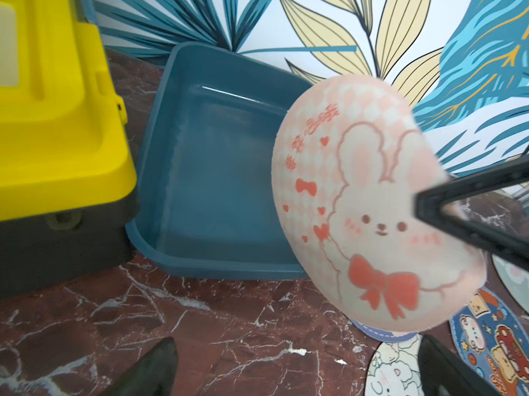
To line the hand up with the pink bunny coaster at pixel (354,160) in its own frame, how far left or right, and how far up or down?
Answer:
right 3.9 centimeters, up 3.9 centimeters
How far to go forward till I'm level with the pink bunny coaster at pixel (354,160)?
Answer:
9.9 centimeters
